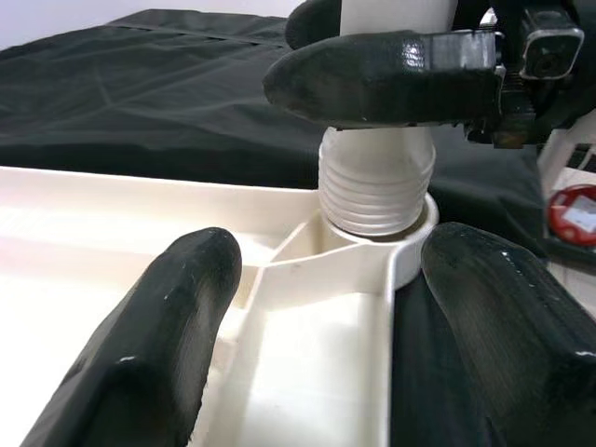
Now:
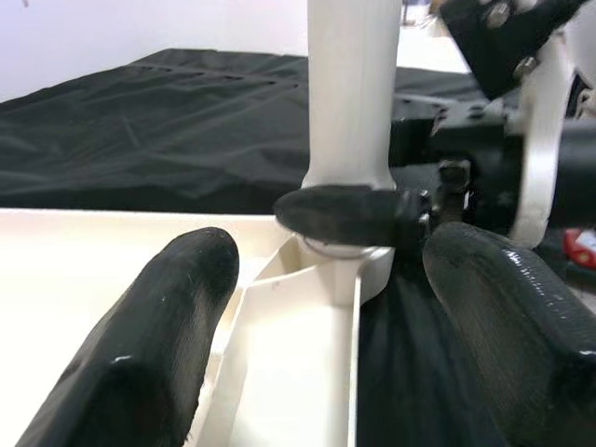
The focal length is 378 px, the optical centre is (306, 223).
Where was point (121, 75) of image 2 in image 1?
[96, 35]
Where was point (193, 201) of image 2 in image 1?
[165, 156]
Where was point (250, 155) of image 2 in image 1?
[228, 112]
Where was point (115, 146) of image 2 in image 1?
[86, 104]
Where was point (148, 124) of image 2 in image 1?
[123, 82]
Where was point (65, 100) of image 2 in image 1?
[35, 58]
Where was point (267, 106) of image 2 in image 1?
[249, 65]
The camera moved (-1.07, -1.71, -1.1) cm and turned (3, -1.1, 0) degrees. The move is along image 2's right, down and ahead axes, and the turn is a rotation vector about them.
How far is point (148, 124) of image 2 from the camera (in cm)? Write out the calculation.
Same point in image 1: (123, 82)
Lens distortion: small
Without the rotation = (123, 82) rotated by (-3, 1.1, 0) degrees = (135, 105)
Shift in y = 105 - 124 = -19 px
Pixels from centre = 105 - 223 = -118 px
Depth = (focal length * move down - pixels from centre * move ahead) / shift = (378 * (-1.71) - (-118) * (-1.1)) / (-19) = (-646.38 - 129.8) / (-19) = -776.18 / (-19) = 40.9 cm
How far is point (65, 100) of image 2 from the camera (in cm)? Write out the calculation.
Same point in image 1: (35, 58)
Lens distortion: too large to triangulate
Depth by eye ≈ 47.2 cm
